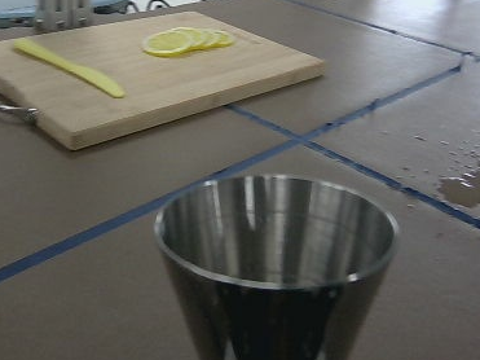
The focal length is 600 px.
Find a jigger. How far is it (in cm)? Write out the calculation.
Location: (271, 342)
Edge pixels: (177, 297), (373, 297)
Size in pixels = 373 - 177 = 196 px
Actual size ≈ 6.3 cm
Depth = focal length * actual size / size in pixels = 600 * 6.3 / 196 = 19.3 cm
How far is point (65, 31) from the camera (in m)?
0.706
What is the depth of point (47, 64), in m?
0.606
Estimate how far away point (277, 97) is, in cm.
62.6
